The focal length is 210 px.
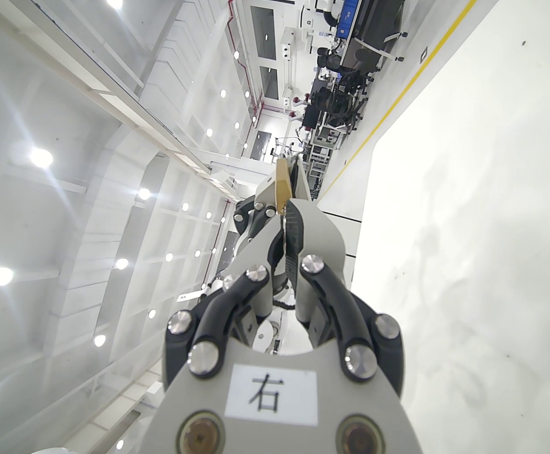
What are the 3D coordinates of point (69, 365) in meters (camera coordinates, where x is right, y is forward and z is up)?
(-3.054, 3.020, -2.081)

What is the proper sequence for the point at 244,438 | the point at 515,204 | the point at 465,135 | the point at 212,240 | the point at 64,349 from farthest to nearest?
the point at 212,240 → the point at 64,349 → the point at 465,135 → the point at 515,204 → the point at 244,438

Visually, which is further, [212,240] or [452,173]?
[212,240]

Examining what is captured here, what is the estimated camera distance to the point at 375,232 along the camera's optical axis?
45.1 cm

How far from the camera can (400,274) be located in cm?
33.0

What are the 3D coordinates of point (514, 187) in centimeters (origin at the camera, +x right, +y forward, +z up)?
(20.4, 16.7, 3.3)

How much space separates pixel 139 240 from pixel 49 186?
1608 mm

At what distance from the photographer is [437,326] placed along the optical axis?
23.4 centimetres

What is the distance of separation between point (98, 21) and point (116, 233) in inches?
111.52

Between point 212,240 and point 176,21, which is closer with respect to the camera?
point 176,21

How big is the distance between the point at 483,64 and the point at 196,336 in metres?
0.38

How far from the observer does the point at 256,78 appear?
5524 mm

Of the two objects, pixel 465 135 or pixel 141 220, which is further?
pixel 141 220

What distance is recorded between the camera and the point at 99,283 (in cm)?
323.5

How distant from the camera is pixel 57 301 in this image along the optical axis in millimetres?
2745

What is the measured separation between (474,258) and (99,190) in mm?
3766

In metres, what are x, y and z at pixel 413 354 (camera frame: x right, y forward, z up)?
(0.173, 0.266, -0.158)

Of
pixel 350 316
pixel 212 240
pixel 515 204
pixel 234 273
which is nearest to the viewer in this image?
pixel 350 316

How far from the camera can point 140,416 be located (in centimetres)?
410.6

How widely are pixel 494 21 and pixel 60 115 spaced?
365.0cm

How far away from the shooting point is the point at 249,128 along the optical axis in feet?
19.12

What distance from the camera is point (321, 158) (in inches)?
207.41

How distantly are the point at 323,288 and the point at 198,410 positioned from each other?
0.05 metres
